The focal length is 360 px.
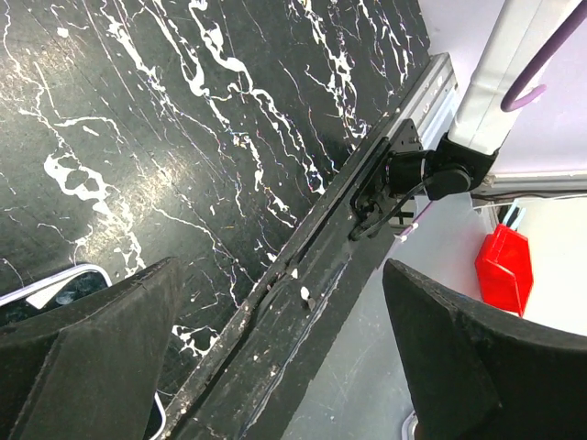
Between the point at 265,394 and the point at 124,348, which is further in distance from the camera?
the point at 265,394

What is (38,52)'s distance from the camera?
227mm

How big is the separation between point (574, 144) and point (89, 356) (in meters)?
0.800

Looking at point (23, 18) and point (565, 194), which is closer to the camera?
point (23, 18)

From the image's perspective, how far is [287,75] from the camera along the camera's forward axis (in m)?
0.377

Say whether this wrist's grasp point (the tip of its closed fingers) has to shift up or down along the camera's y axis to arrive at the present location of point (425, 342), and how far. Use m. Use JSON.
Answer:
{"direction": "down", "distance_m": 0.017}

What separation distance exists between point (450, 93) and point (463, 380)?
0.696 metres

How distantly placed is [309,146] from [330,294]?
0.594 feet

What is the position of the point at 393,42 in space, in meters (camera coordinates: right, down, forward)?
(0.157, -0.263, 0.520)

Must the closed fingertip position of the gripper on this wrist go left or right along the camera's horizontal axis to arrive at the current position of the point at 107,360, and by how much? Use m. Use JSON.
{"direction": "left", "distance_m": 0.043}

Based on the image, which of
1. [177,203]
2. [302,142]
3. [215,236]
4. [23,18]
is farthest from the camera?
[302,142]

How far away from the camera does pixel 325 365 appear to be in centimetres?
44.2

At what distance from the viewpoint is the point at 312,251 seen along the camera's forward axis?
0.421m

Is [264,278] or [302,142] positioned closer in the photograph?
[264,278]

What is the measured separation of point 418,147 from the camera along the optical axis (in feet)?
1.878

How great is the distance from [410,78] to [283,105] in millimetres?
288

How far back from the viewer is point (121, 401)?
9.6cm

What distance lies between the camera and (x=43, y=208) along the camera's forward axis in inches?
9.16

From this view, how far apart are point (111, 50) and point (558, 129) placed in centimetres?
71.1

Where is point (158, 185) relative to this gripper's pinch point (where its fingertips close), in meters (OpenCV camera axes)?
(-0.101, -0.048, 0.137)

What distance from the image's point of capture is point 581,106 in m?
0.580

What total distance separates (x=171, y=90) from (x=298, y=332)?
281 mm

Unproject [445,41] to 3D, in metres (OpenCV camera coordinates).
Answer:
(0.276, -0.316, 0.619)

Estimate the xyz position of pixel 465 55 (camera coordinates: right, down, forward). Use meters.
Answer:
(0.315, -0.295, 0.626)

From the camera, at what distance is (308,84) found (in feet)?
1.315

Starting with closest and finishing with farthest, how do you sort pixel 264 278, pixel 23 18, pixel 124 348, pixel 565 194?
pixel 124 348 < pixel 23 18 < pixel 264 278 < pixel 565 194

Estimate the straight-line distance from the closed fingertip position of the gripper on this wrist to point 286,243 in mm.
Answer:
238
